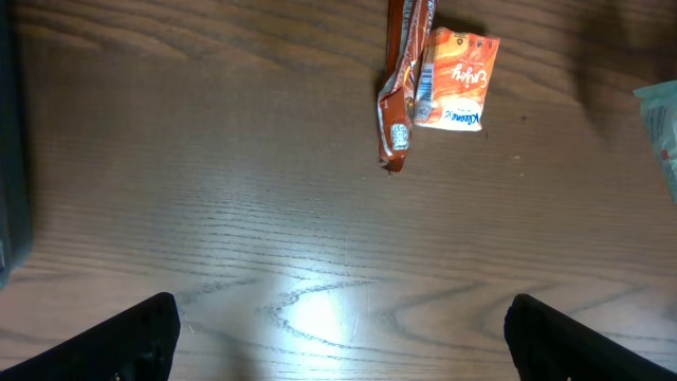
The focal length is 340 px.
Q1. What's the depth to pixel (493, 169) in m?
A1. 0.316 metres.

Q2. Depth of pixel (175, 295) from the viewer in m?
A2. 0.302 metres.

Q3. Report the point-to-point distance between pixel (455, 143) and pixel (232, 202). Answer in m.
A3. 0.201 metres.

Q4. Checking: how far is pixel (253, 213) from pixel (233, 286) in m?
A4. 0.071 metres.

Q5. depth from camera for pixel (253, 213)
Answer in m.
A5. 0.295 metres.

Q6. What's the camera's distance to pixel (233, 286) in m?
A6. 0.308 metres.

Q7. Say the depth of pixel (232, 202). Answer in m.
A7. 0.291 metres.

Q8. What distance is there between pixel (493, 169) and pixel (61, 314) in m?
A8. 0.402 metres.

